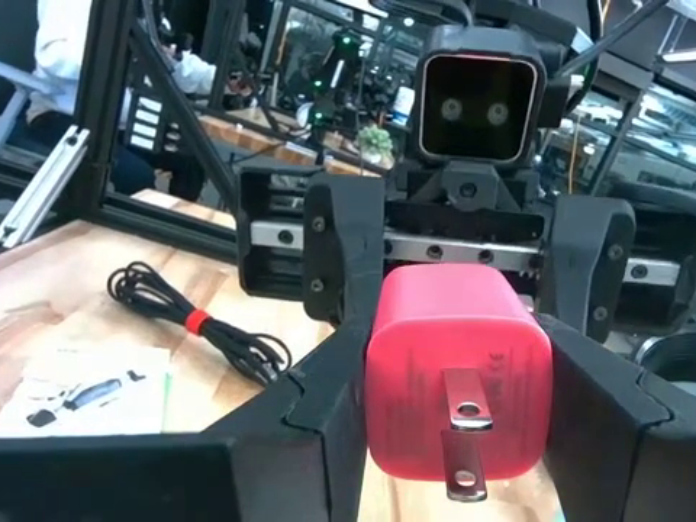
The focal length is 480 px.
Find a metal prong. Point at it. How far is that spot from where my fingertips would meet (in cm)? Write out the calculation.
Where the fingertips would meet: pixel (459, 338), depth ≈ 10.9 cm
Metal prong: pixel (469, 412), depth ≈ 7.7 cm
Ahead = object depth - fingertip depth = 7.7 - 10.9 = -3.2 cm
Right of the fingertips ≈ -0.1 cm
Down from the fingertips ≈ 0.7 cm
Distance = √(ahead² + right² + down²) = √((-3.2)² + (-0.1)² + 0.7²) = 3.3 cm
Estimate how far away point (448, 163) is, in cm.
19.7
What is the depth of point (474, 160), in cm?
19.8
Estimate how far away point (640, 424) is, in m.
0.064
